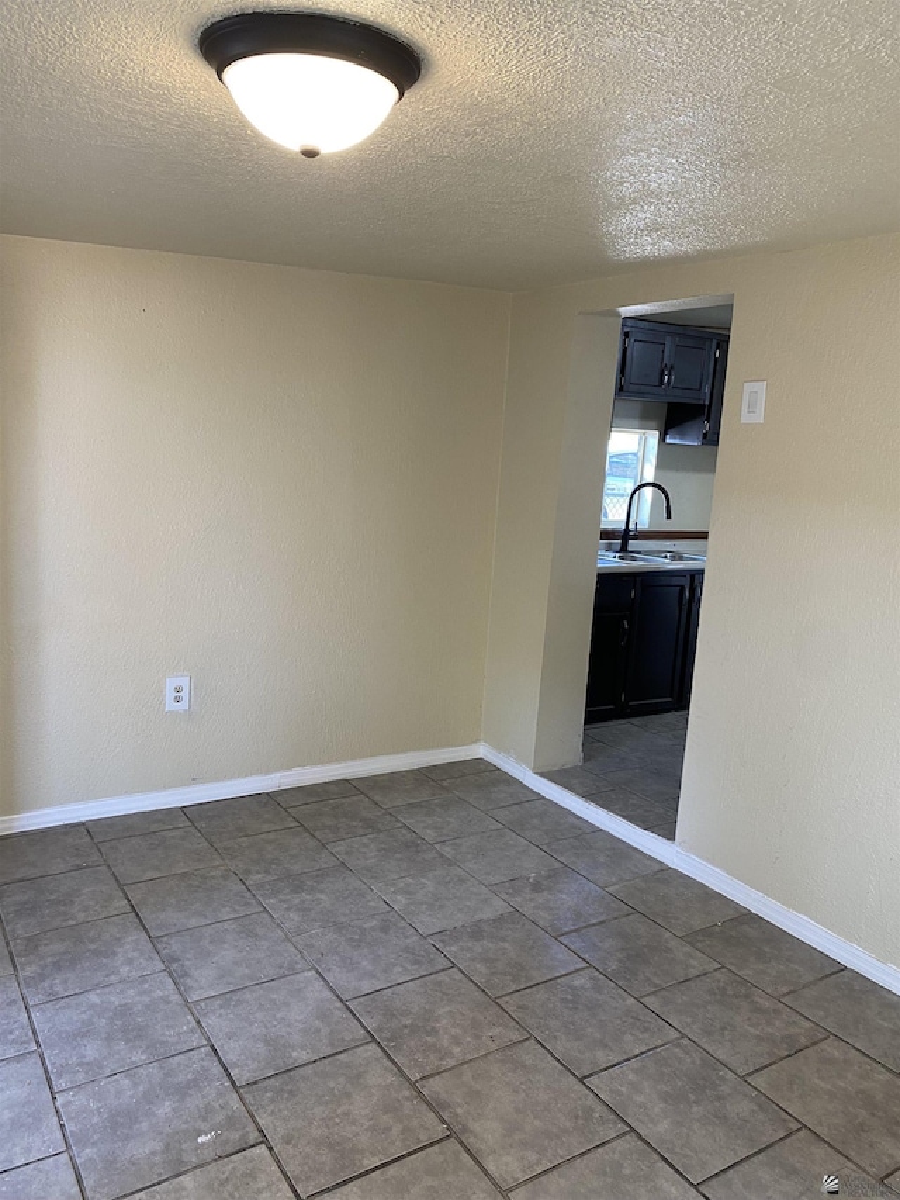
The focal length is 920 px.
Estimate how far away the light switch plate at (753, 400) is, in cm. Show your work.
Edge pixels: (755, 381), (751, 424)
Actual size ≈ 13.4 cm
Apparent size = sqrt((755 - 751)^2 + (424 - 381)^2) = 43 px
Depth = focal length * actual size / apparent size = 920 * 13.4 / 43 = 286.7 cm
